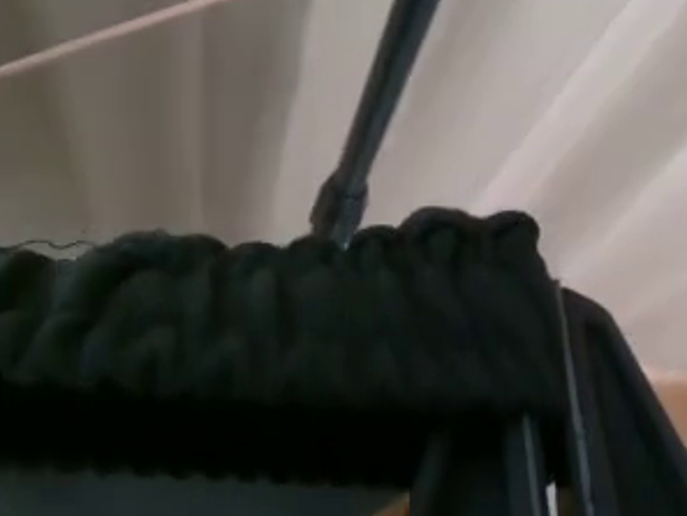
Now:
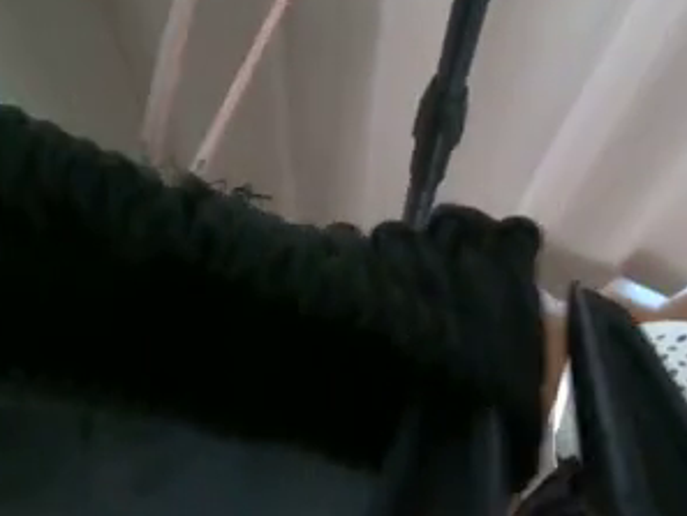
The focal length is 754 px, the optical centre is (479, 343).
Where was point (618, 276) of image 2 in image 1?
hidden
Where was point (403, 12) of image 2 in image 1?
[322, 70]
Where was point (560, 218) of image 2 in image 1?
hidden
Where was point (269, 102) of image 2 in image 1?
[178, 131]
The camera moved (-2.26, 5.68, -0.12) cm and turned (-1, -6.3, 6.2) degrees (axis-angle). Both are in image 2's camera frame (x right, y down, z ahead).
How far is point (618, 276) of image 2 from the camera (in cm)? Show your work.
Same point in image 1: hidden, so can't triangulate
Depth by eye ≈ 128.9 cm
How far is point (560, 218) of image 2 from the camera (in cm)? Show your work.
Same point in image 1: hidden, so can't triangulate
Depth by eye ≈ 107.1 cm
